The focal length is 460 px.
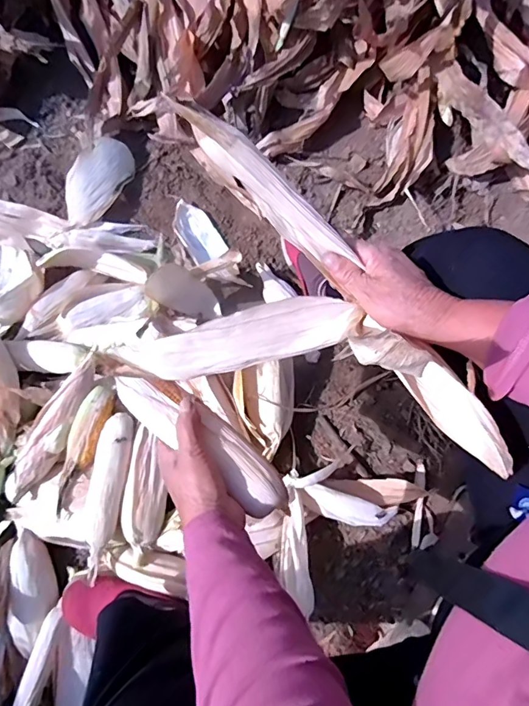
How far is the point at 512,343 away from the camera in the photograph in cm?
35.0

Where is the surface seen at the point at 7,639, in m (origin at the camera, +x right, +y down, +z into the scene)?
(-0.395, 0.440, 0.702)

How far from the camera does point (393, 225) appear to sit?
34.53 inches

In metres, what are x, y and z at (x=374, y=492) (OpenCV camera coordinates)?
(0.173, 0.219, 0.721)

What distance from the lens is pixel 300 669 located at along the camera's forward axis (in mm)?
300

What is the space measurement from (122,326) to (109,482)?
10.78 inches

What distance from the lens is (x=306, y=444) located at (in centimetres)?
79.0

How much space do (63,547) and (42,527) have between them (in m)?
0.052

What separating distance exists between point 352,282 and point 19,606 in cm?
71.3

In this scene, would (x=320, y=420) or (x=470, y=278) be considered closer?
(x=470, y=278)

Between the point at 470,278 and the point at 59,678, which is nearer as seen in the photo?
the point at 470,278

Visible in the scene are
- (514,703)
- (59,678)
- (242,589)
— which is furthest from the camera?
(59,678)

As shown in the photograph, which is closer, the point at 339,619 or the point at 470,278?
the point at 470,278

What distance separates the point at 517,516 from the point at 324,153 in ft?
2.513

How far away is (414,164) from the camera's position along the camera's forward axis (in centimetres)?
85.6

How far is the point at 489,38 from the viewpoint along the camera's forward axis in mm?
886

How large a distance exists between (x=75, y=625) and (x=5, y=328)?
0.524 meters

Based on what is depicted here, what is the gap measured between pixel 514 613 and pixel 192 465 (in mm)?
263

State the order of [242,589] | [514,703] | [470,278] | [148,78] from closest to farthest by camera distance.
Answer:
[514,703] < [242,589] < [470,278] < [148,78]

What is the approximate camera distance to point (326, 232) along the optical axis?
0.389 m

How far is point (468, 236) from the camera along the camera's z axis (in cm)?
45.2

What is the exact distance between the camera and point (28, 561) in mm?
729

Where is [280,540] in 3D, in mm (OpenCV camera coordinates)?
(25, 289, 706)
